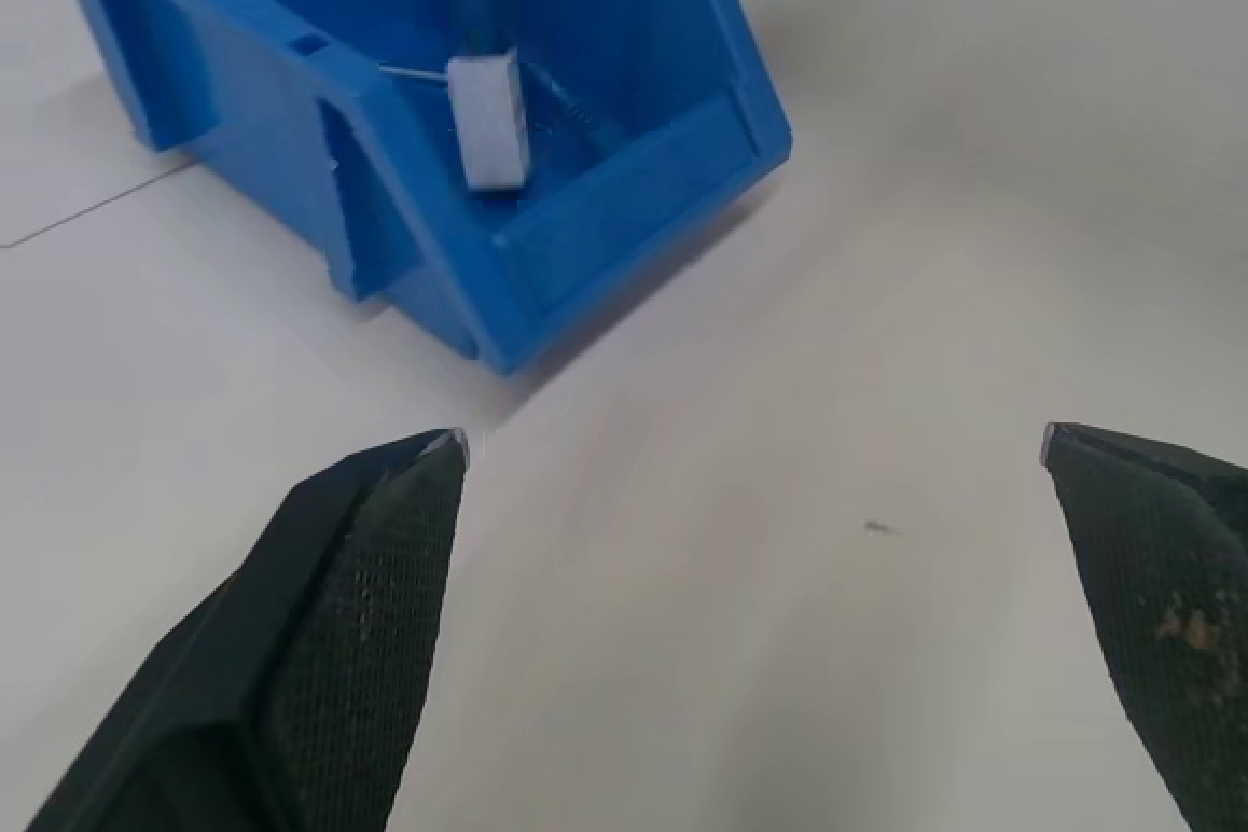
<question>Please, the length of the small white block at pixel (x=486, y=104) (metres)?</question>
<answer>0.038</answer>
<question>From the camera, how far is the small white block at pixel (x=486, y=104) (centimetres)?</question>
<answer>24.5</answer>
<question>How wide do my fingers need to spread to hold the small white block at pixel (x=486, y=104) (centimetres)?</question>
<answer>1.9</answer>
